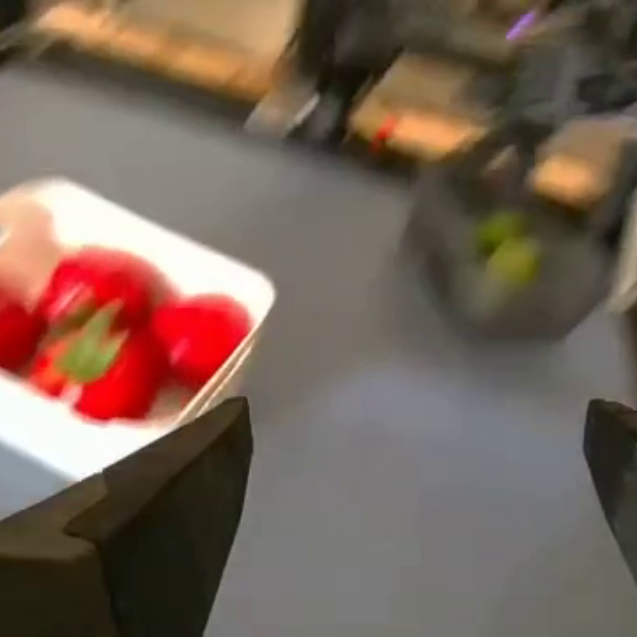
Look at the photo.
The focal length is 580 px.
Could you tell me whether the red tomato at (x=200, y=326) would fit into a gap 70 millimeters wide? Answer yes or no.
Yes
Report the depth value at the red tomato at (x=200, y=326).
I'd estimate 36 centimeters.
